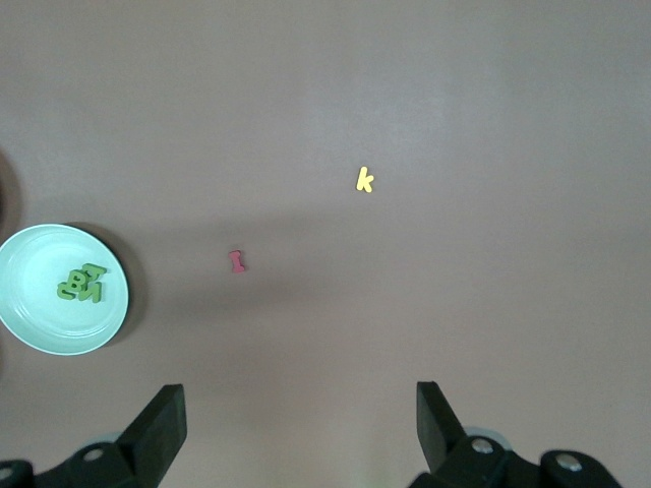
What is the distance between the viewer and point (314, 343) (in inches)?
24.10

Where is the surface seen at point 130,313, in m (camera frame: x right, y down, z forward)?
(-0.302, 0.104, 0.601)

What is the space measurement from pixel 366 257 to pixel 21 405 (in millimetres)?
601

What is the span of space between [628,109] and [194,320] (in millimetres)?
702

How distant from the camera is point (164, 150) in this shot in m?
0.556

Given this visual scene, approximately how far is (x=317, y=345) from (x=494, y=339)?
0.277 metres

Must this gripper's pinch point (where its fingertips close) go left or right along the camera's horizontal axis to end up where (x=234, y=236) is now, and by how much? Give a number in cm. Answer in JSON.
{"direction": "left", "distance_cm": 12.6}

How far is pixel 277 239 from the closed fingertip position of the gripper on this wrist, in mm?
428

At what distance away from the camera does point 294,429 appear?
0.640 m

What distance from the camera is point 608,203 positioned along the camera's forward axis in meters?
0.575

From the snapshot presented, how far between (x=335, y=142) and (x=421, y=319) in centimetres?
29.6

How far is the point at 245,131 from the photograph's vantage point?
553 mm

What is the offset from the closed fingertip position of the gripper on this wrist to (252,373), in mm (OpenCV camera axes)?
(-107, 143, 457)

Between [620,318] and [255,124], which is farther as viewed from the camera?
[620,318]

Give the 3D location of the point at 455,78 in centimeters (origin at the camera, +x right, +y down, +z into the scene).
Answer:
(17.6, -23.1, 54.1)

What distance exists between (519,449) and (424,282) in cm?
33.9

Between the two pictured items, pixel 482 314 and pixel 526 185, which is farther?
pixel 482 314

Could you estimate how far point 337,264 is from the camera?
0.590m

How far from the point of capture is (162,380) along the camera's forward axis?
622 mm

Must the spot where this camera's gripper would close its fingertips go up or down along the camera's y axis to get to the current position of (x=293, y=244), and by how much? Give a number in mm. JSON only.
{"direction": "up", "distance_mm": 62}

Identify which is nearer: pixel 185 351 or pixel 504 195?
pixel 504 195

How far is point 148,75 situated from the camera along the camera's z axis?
21.14 inches

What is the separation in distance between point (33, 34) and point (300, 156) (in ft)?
1.288

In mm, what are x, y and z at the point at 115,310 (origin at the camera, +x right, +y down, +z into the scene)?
(-315, 97, 581)

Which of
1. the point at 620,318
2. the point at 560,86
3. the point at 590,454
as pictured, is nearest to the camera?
the point at 560,86

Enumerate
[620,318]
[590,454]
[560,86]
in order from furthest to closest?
[590,454], [620,318], [560,86]

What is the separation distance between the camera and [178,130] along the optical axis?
55.1cm
